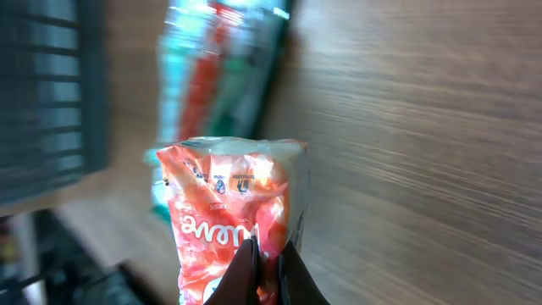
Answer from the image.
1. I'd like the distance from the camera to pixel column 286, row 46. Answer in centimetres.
21.1 cm
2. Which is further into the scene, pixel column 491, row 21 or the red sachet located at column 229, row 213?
pixel column 491, row 21
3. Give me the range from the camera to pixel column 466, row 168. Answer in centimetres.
14.9 cm
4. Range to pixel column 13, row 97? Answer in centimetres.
34.1 cm
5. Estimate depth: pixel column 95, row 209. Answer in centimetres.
53.8 cm
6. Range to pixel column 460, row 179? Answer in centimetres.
15.1 cm
